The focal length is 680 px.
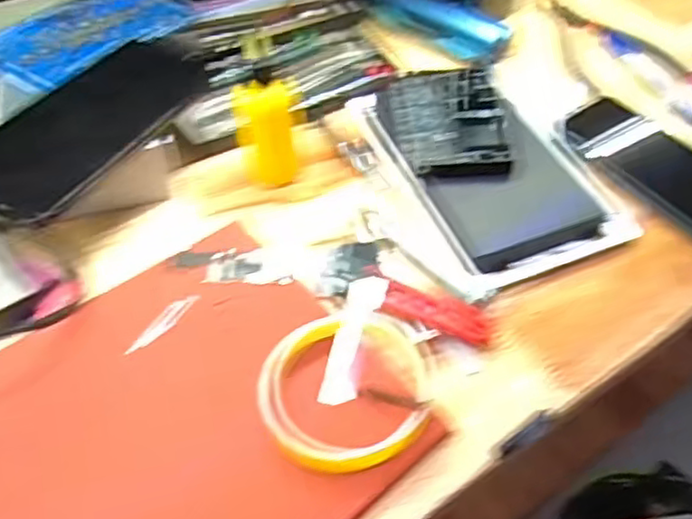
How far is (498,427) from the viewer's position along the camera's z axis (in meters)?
0.353

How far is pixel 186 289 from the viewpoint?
410 millimetres

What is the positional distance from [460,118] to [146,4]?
0.262 metres

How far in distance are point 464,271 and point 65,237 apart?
24.7 cm

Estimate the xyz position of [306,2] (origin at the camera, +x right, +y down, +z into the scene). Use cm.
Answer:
(-3.4, -22.5, 60.1)

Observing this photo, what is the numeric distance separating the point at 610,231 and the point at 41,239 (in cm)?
35.7

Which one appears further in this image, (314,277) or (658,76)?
(658,76)

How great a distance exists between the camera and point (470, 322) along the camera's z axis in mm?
388

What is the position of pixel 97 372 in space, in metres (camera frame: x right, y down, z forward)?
(-0.129, 0.059, 0.379)

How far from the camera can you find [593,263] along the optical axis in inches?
16.31

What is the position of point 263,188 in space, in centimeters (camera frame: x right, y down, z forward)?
(-5.4, -4.8, 47.0)

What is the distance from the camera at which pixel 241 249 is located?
16.99 inches

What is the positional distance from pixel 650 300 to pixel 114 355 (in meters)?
0.310

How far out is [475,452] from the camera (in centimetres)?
34.5

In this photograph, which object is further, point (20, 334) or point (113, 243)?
point (113, 243)

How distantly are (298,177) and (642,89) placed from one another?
11.44 inches

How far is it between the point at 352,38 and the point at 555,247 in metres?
0.262

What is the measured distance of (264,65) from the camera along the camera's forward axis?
1.360ft

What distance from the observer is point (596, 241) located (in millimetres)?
418

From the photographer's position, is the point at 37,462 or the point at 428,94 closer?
the point at 37,462

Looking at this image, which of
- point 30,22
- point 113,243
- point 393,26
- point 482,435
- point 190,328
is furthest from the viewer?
point 393,26

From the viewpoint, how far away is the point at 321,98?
521 mm

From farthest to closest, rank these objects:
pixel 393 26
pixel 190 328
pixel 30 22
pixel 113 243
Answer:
pixel 393 26 > pixel 30 22 > pixel 113 243 > pixel 190 328
